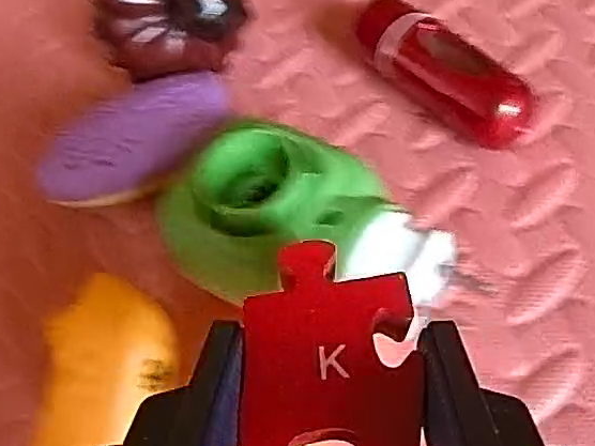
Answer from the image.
The camera is staying still. Which way should the red capsule move so it's centred from side to side in the photo? Answer: left
Is the red capsule narrow enough to fit between the fingers when they open to 6 cm? Answer: yes
The red capsule stays where it is. Does the green toy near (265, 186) need to be moved left or right to reach it? Answer: right
